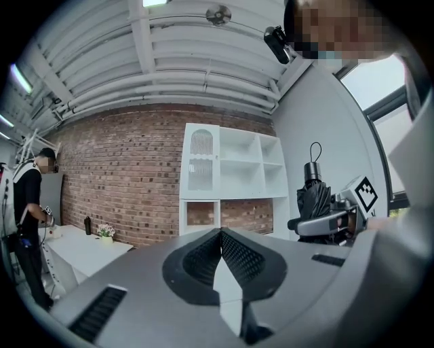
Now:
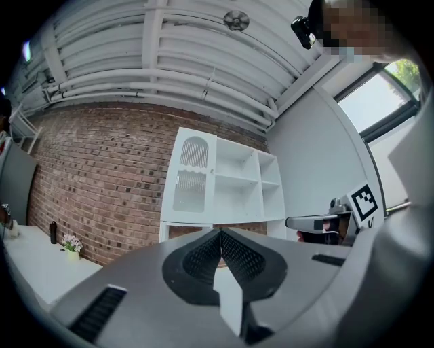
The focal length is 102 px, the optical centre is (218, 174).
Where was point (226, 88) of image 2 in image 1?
[224, 79]
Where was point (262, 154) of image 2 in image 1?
[265, 137]
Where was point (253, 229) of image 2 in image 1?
[260, 206]
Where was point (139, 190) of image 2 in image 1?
[160, 179]
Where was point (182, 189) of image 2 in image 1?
[194, 174]
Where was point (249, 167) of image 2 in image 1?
[253, 150]
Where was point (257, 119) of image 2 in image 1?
[259, 103]
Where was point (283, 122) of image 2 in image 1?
[286, 103]
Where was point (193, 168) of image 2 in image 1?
[201, 156]
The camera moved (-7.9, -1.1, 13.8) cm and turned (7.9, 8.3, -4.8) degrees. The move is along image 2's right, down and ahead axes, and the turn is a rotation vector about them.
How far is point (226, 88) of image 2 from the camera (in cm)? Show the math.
Match in image 1: (224, 79)
Lens distortion: too large to triangulate
Depth ≈ 92.3 cm
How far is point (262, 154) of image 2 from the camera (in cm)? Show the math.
Match in image 1: (265, 137)
Lens distortion: too large to triangulate
Depth ≈ 97.0 cm
